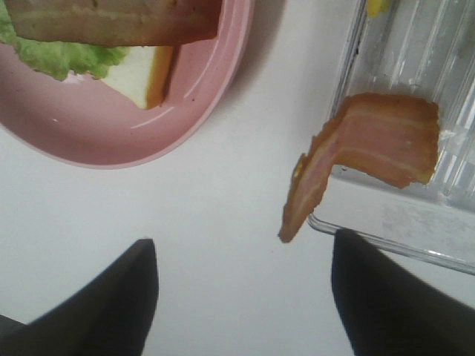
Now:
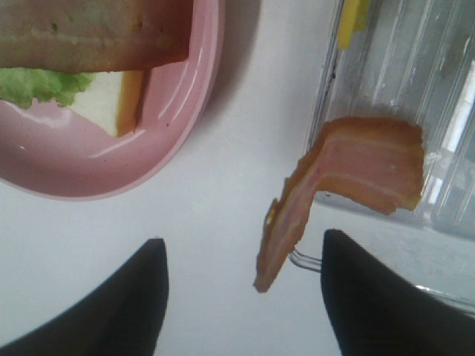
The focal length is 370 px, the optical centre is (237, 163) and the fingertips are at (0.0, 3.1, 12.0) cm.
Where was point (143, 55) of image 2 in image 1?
[176, 32]
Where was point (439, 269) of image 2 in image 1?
[451, 238]
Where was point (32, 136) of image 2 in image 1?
[65, 107]
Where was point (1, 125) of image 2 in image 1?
[36, 97]
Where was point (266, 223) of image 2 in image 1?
[293, 176]
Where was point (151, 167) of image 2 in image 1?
[175, 139]
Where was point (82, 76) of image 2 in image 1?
[117, 50]
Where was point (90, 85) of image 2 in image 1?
[124, 59]
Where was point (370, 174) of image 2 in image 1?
[387, 149]
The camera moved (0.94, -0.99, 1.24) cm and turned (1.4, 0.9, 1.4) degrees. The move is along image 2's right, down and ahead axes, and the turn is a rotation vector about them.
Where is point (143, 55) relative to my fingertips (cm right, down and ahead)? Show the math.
In image 1: (176, 32)
Lens distortion: small
Corrected for the turn = (176, 32) rotated by (-1.4, -0.9, -1.4) degrees = (167, 43)
Disparity in x = 167 − 143 = 24 px
Pixels from centre = 167 − 237 = -70 px
Depth = (focal length × move right − pixels from centre × move ahead) / disparity = (370 × 0.94 − (-70) × 1.24) / 24 = (347.8 − (-86.8)) / 24 = 434.6 / 24 = 18.1 cm
Right of the camera = (x − centre x) × depth / focal length = (143 − 237) × 18.1 / 370 = -4.6 cm
Down from the camera = (y − centre y) × depth / focal length = (55 − 163) × 18.1 / 370 = -5.3 cm
Offset = (right, down, depth) − fingertips = (-4.6, -5.3, 18.1) − (0.0, 3.1, 12.0) = (-4.6, -8.4, 6.1) cm
If I closed now, would that point be between the fingertips? no
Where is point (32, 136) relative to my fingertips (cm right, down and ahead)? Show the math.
In image 1: (65, 107)
Lens distortion: small
Corrected for the turn = (65, 107) rotated by (-1.4, -0.9, -1.4) degrees = (57, 120)
Disparity in x = 57 − 32 = 25 px
Pixels from centre = 57 − 237 = -180 px
Depth = (focal length × move right − pixels from centre × move ahead) / disparity = (370 × 0.94 − (-180) × 1.24) / 25 = (347.8 − (-223.2)) / 25 = 571 / 25 = 22.8 cm
Right of the camera = (x − centre x) × depth / focal length = (32 − 237) × 22.8 / 370 = -12.6 cm
Down from the camera = (y − centre y) × depth / focal length = (136 − 163) × 22.8 / 370 = -1.7 cm
Offset = (right, down, depth) − fingertips = (-12.6, -1.7, 22.8) − (0.0, 3.1, 12.0) = (-12.6, -4.8, 10.8) cm
If I closed now, would that point be between the fingertips? no
